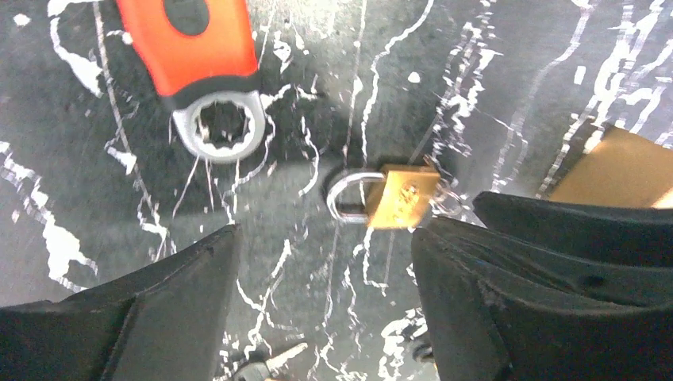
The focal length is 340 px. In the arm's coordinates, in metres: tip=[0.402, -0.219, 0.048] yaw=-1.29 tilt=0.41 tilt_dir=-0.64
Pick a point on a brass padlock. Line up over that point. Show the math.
Brass padlock: at (402, 190)
Spot straight below the gripper: (307, 197)
Offset right in the picture ≈ 0.046 m
Offset up in the picture ≈ 0.002 m
Picture right, in the arm's axes = (cos(yaw), sin(yaw)) = (cos(-1.29), sin(-1.29)) = (0.277, -0.961)
Picture up, in the arm's axes = (-sin(yaw), cos(yaw)) = (0.961, 0.277)
Move = offset right × picture right + offset up × picture up = 0.046 × (0.277, -0.961) + 0.002 × (0.961, 0.277) = (0.015, -0.044) m
Target = tip + move = (0.402, -0.219) + (0.015, -0.044) = (0.417, -0.263) m
Length of the move = √(0.015² + (-0.044)²) = 0.046 m
Already lined up (within 0.02 m)? 0.046 ≥ 0.02, so no
